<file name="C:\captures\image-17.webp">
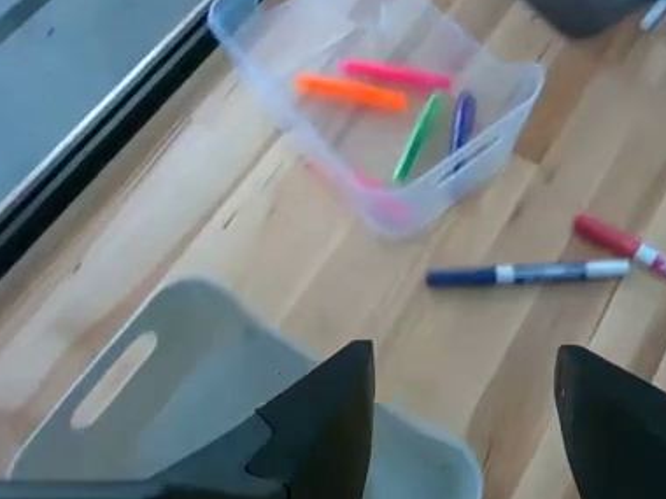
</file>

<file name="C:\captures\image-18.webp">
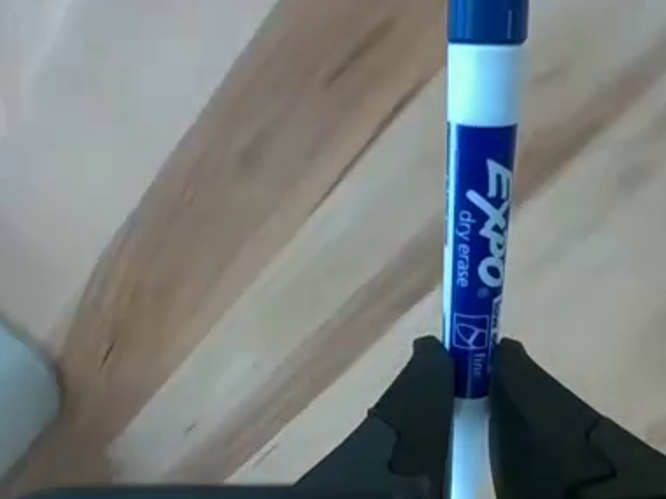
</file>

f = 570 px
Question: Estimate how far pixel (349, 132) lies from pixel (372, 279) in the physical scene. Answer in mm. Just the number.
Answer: 46

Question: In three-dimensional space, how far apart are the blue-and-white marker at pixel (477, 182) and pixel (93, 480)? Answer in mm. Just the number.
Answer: 227

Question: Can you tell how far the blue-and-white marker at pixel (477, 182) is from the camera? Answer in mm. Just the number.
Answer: 88

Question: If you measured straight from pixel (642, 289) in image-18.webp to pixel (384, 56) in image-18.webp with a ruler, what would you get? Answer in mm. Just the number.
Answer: 99

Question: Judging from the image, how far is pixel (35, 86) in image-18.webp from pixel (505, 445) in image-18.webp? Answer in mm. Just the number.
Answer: 168

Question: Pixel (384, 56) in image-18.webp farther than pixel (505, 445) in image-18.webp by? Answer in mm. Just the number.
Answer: 71

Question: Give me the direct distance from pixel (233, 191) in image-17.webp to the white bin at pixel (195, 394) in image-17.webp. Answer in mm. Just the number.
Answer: 147

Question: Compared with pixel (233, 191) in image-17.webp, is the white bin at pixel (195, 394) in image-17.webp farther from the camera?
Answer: no

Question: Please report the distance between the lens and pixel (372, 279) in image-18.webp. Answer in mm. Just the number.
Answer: 177

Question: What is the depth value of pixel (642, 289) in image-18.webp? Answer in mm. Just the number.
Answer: 155

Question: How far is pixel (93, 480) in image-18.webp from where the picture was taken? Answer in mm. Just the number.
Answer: 249

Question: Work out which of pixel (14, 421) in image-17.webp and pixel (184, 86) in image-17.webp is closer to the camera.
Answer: pixel (14, 421) in image-17.webp

